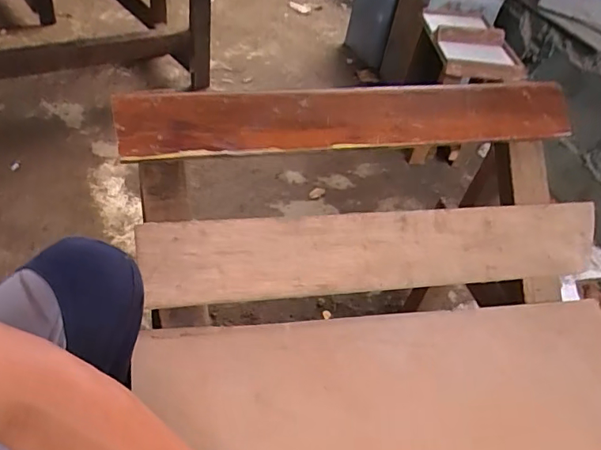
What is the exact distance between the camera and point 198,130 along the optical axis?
0.64 meters

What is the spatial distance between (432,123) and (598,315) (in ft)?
1.09

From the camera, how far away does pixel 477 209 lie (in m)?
0.73

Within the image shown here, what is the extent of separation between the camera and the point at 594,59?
157.3 centimetres

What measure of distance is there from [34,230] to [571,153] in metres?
1.48

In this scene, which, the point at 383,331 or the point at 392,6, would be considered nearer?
the point at 383,331

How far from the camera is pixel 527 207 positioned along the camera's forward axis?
2.467ft

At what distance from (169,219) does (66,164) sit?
2.667ft

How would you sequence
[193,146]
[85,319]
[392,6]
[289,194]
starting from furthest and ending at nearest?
[392,6] → [289,194] → [193,146] → [85,319]

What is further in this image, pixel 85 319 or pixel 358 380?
pixel 358 380

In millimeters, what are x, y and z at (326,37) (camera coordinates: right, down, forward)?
(101, -774, 2228)

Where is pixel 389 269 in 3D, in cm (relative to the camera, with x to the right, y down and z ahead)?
(11.2, 5.8, 66.3)

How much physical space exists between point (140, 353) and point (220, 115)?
30.9cm

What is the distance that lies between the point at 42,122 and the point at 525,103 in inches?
48.49

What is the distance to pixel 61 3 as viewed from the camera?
190.7cm

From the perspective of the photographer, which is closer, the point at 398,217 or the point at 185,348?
the point at 185,348

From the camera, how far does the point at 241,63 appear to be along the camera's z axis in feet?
5.95

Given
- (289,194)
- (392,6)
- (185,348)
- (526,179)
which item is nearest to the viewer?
(185,348)

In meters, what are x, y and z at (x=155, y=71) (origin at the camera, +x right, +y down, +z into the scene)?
(-0.480, -0.501, 1.679)

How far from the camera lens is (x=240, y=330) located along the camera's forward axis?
1.965 feet

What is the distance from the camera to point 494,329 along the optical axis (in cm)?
67.4

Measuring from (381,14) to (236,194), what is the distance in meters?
1.05

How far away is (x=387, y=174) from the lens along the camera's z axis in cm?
149.9
